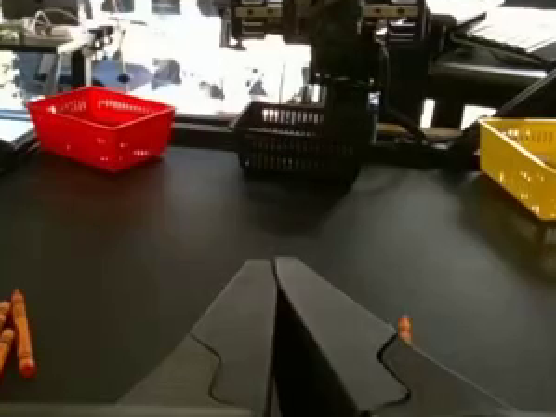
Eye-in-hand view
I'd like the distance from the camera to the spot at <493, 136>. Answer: Its depth is about 67.8 cm.
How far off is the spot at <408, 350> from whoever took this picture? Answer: Roughly 7.2 cm.
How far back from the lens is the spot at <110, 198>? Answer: It's about 58.2 cm away.
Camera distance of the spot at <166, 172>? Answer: Somewhere near 65.8 cm.
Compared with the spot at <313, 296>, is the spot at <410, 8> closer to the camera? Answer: Nope
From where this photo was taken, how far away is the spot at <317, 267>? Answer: I'd say 49.5 cm.
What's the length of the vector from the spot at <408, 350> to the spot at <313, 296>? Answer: Roughly 1.9 cm.
